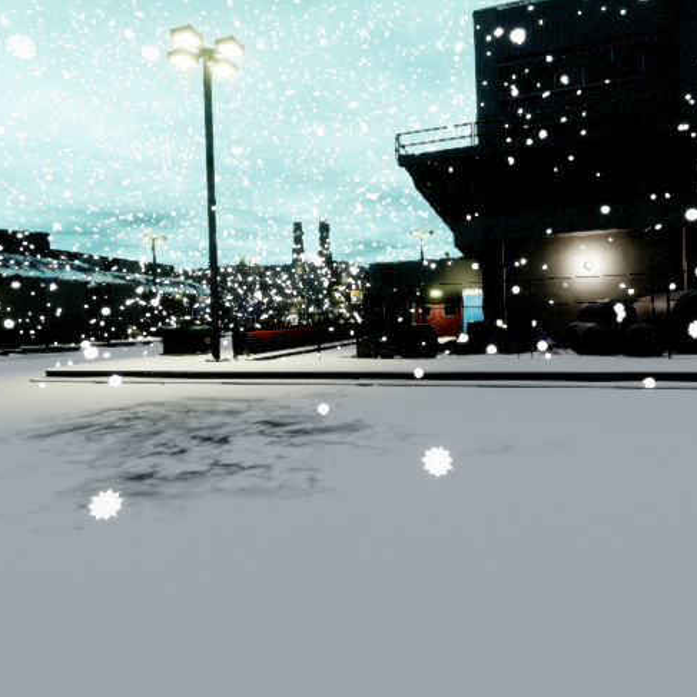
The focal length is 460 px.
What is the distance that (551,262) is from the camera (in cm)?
1921

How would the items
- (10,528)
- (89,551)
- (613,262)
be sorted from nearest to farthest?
1. (89,551)
2. (10,528)
3. (613,262)

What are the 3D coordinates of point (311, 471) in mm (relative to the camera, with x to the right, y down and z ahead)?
(-338, 1170, 4546)

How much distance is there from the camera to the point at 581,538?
114 inches

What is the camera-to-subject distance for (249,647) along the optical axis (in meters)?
2.18

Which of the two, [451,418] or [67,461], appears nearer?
[67,461]

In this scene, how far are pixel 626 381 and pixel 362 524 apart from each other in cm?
755

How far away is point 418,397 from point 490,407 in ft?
5.02

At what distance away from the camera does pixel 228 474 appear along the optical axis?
15.0 ft

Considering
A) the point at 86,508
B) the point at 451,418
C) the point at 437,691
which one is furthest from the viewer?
the point at 451,418

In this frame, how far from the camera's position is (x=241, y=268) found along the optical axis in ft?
240

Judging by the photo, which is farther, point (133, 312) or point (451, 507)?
point (133, 312)

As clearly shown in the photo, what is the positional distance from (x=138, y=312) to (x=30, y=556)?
3567cm

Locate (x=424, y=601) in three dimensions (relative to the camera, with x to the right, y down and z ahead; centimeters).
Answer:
(40, 128, 239)

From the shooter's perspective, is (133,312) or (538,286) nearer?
(538,286)

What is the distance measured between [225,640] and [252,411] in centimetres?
567

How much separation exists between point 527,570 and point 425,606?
2.24ft

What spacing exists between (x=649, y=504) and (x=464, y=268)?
86.1 feet

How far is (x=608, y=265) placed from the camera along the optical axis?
18.4 meters

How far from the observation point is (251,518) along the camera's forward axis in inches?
140

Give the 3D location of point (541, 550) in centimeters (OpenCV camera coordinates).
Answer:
(119, 122, 280)

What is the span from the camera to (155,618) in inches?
96.2

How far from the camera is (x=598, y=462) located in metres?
4.29
